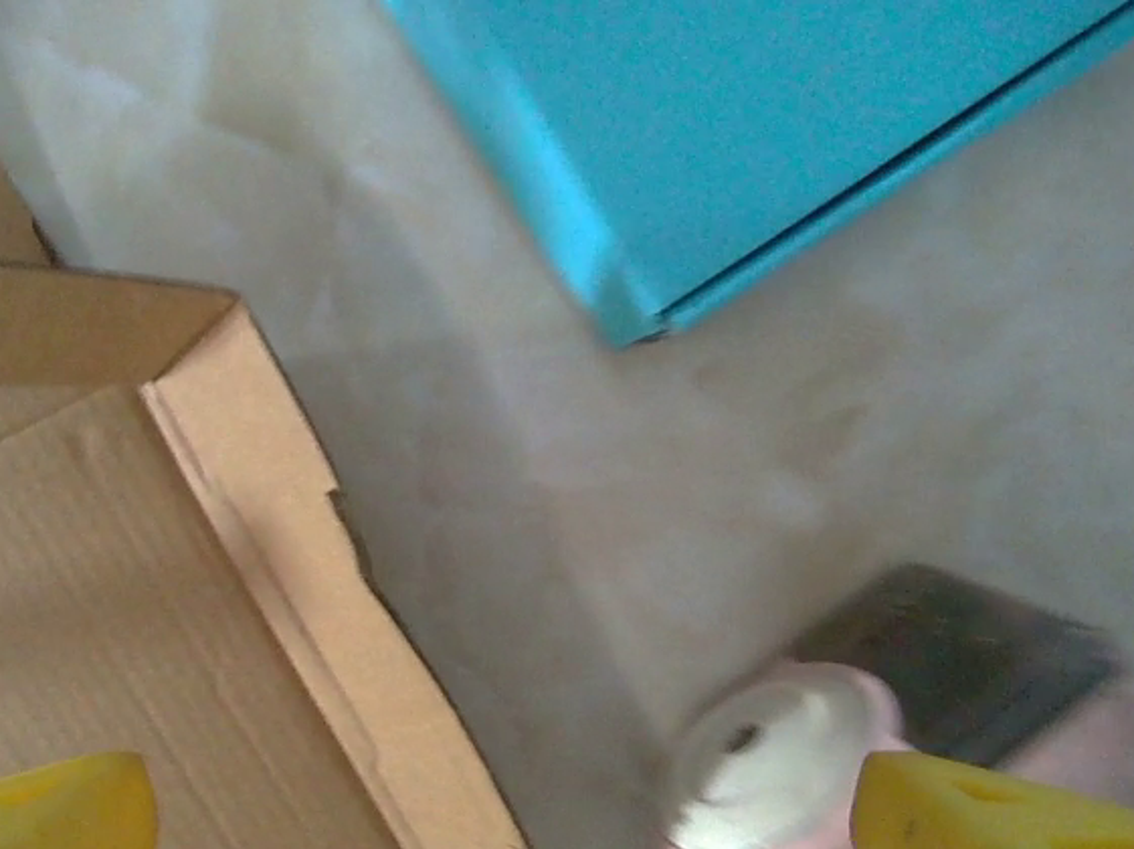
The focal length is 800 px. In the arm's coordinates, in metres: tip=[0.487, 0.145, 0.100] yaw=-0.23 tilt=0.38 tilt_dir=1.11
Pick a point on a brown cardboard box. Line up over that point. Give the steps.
Brown cardboard box: pixel (112, 564)
Going straight down, the gripper lands at: (469, 621)
Gap right in the image ≈ -0.077 m
Gap up in the image ≈ 0.014 m
Image right, in the arm's axes = (cos(yaw), sin(yaw)) = (cos(-0.23), sin(-0.23)) = (0.974, -0.228)
Image up, in the arm's axes = (-sin(yaw), cos(yaw)) = (0.228, 0.974)
Move = gap right × image right + gap up × image up = -0.077 × (0.974, -0.228) + 0.014 × (0.228, 0.974) = (-0.072, 0.031) m
New position = tip + move = (0.487, 0.145) + (-0.072, 0.031) = (0.415, 0.176) m
Length of the move = √((-0.072)² + 0.031²) = 0.078 m
Already lined up (within 0.02 m)? 0.078 ≥ 0.02, so no
